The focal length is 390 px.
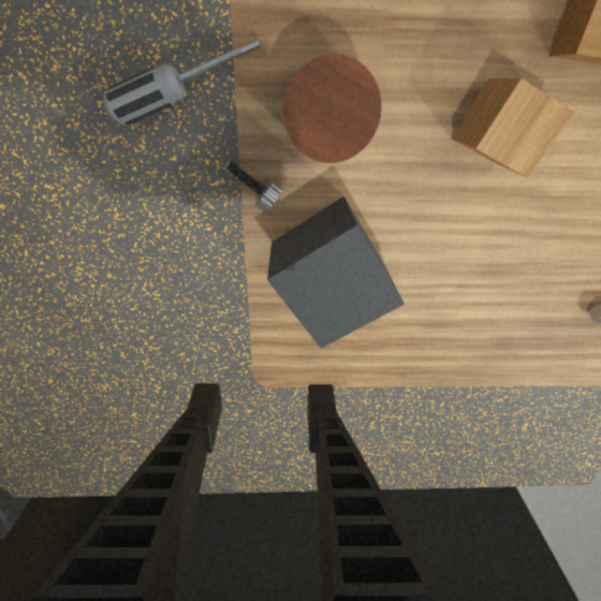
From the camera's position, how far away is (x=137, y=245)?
27.2 centimetres

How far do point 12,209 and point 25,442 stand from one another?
23.5cm

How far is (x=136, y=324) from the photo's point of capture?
30.5cm

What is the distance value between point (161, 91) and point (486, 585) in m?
0.608

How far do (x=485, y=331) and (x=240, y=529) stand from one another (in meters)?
0.427

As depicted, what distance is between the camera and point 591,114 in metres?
0.236

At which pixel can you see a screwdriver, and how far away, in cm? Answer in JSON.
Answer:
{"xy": [158, 88], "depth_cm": 20.8}

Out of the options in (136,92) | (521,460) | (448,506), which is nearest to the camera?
(136,92)

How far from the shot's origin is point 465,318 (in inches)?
12.13

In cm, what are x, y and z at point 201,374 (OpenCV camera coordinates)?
(-8.5, 6.3, 33.1)

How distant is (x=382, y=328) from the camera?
31.1 cm

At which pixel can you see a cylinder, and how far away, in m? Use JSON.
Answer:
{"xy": [332, 108], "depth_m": 0.188}

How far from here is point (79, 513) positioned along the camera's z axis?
0.549 m

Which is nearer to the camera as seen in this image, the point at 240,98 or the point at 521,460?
the point at 240,98

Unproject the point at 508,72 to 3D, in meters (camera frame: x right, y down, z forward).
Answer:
(0.120, -0.132, 0.224)

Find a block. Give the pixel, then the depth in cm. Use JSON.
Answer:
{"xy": [332, 275], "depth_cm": 22.1}

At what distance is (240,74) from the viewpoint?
0.726 ft

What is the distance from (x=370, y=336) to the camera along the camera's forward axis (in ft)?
1.033

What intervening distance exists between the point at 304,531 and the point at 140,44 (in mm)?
560

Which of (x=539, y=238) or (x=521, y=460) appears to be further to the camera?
(x=521, y=460)

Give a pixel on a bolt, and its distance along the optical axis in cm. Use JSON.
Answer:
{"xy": [258, 187], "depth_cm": 24.2}
